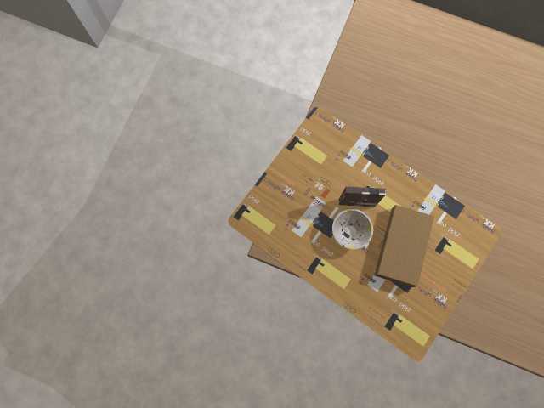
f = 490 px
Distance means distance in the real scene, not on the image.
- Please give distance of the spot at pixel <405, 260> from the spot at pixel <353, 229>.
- roughly 13.8 cm
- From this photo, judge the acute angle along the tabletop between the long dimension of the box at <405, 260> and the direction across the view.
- roughly 73°
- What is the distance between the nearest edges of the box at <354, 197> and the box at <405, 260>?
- roughly 3.9 cm
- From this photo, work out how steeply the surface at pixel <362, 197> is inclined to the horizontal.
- roughly 89°
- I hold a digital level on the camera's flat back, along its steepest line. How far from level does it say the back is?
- roughly 13°
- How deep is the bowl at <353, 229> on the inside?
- roughly 4.2 cm
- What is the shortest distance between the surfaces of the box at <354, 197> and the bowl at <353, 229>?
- roughly 1.8 cm
